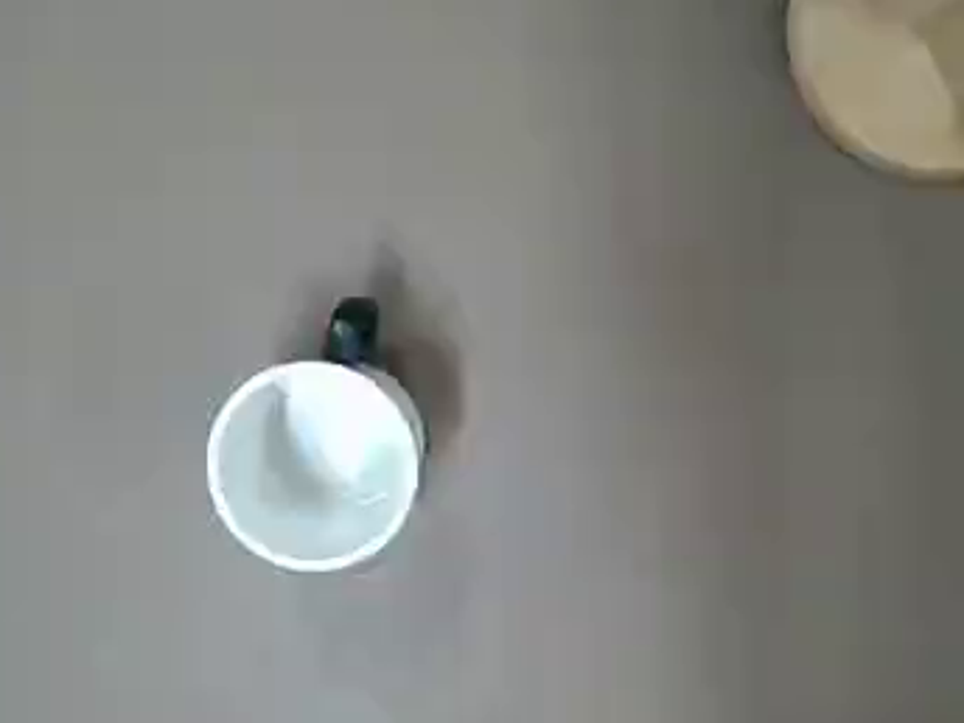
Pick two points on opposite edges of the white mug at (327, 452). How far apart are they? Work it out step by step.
Physical span ≈ 10.3 cm
Edges: (233, 531), (404, 390)
Span in the image = √((404 − 233)² + (531 − 390)²) = 222 px
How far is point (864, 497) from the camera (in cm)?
57.9
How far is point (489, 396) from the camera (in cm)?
57.2
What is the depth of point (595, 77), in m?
0.550
